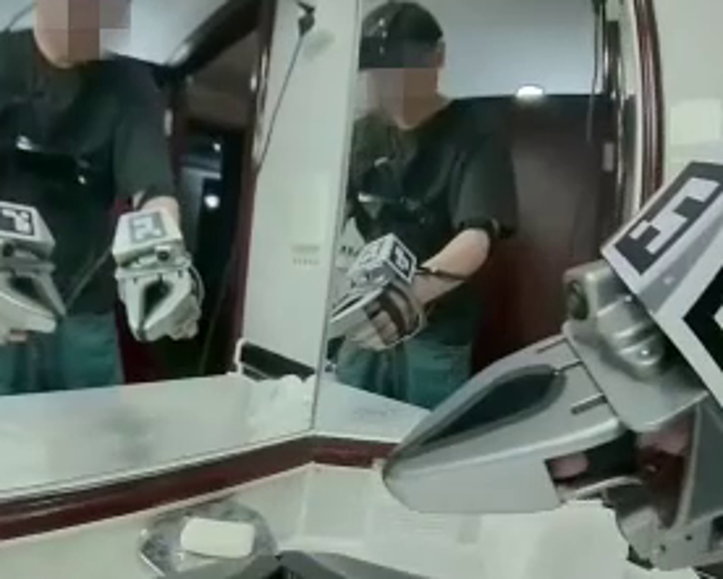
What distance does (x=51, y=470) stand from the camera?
1.339 ft

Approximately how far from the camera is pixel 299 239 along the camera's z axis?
85.9 centimetres

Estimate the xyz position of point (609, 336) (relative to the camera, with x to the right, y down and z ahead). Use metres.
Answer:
(0.096, 0.015, 0.145)

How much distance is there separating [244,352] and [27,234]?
63.4 cm

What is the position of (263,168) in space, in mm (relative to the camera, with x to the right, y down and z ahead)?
(-232, -302, 947)

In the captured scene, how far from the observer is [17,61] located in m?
0.568

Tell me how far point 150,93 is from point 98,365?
652 millimetres

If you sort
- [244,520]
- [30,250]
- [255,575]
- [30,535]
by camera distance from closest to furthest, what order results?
[255,575], [30,535], [244,520], [30,250]

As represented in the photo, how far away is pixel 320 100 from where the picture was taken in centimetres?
82.8

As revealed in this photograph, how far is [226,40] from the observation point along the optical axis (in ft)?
4.106

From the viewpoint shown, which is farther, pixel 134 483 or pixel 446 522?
pixel 446 522

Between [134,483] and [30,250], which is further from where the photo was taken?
[30,250]

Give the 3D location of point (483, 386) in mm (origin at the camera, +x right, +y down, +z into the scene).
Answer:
(64, 49, 202)

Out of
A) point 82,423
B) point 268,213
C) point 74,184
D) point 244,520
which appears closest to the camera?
point 244,520

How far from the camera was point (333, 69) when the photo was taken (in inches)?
31.67

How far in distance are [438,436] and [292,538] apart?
308mm

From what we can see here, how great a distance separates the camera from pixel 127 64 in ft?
2.453

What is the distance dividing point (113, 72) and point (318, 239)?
587 millimetres

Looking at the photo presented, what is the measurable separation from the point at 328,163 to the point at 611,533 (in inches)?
30.02

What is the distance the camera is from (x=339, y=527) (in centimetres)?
39.6

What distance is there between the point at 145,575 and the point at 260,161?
2.983 feet

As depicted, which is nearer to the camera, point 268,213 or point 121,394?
point 121,394

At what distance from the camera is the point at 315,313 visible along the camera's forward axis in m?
0.811
